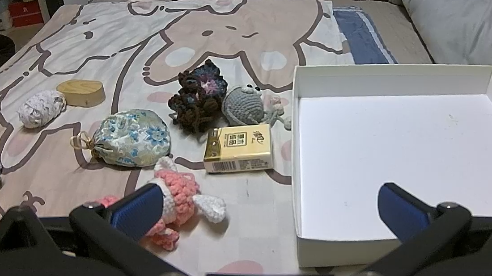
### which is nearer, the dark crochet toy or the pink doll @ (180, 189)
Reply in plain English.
The pink doll, I think.

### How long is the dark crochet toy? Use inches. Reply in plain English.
Somewhere around 3.8 inches.

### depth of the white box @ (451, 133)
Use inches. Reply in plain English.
Estimated at 15.4 inches.

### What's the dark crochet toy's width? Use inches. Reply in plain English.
Probably around 2.3 inches.

